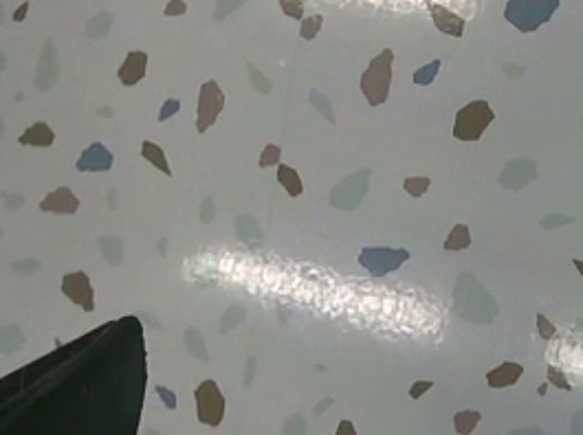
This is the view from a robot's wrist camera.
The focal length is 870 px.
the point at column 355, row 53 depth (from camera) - 32.0cm
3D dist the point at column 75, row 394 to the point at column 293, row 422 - 22.6cm
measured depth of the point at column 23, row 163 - 39.4cm
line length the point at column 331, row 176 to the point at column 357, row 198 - 1.3cm
